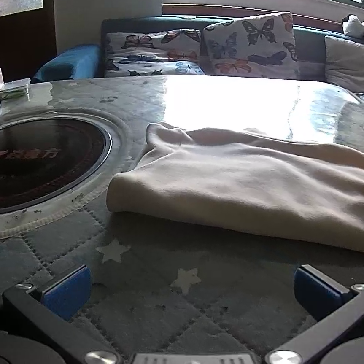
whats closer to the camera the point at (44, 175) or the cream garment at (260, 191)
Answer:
the cream garment at (260, 191)
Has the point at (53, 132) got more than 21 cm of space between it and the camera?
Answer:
yes
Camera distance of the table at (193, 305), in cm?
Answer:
The depth is 18.3 cm.
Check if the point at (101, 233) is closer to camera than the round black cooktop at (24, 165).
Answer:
yes
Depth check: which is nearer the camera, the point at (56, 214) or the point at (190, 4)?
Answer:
It looks like the point at (56, 214) is nearer.
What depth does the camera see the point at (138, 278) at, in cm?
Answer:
Roughly 20.1 cm from the viewpoint.
